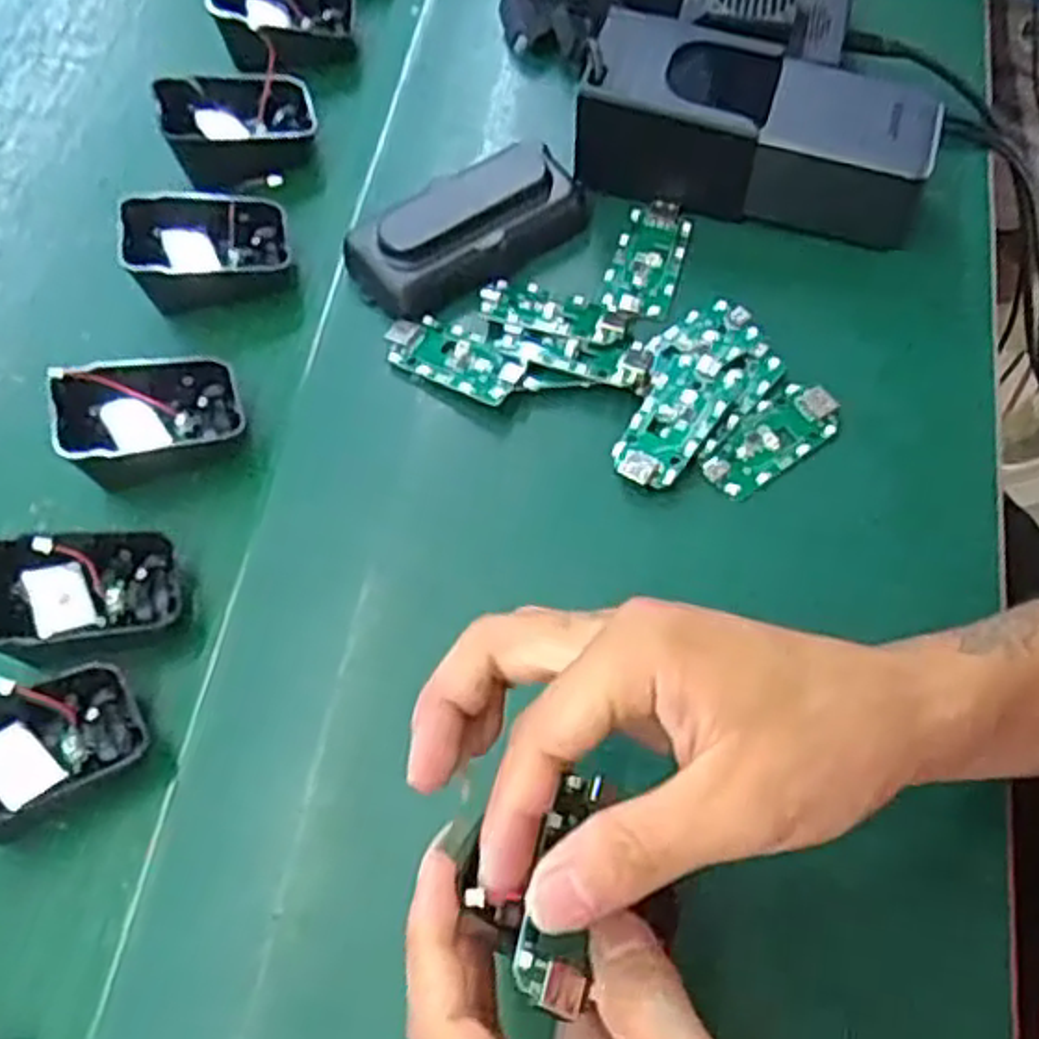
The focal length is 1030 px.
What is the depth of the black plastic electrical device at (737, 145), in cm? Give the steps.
Endpoints: (579, 92), (931, 174)
Actual size ≈ 16.3 cm
Size in the image = sqrt((931 - 579)^2 + (174 - 92)^2) = 361 px
Depth = focal length * actual size / size in the image = 1030 * 16.3 / 361 = 46.5 cm
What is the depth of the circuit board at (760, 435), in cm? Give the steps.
Endpoints: (706, 482), (833, 396)
Actual size ≈ 6.4 cm
Size in the image = sqrt((833 - 706)^2 + (482 - 396)^2) = 153 px
Depth = focal length * actual size / size in the image = 1030 * 6.4 / 153 = 43.1 cm
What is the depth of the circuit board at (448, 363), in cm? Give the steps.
Endpoints: (387, 334), (523, 384)
Actual size ≈ 6.2 cm
Size in the image = sqrt((523 - 387)^2 + (384 - 334)^2) = 145 px
Depth = focal length * actual size / size in the image = 1030 * 6.2 / 145 = 44.0 cm
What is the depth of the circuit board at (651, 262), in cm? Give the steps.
Endpoints: (660, 204), (627, 320)
Actual size ≈ 5.5 cm
Size in the image = sqrt((660 - 627)^2 + (320 - 204)^2) = 121 px
Depth = focal length * actual size / size in the image = 1030 * 5.5 / 121 = 46.8 cm
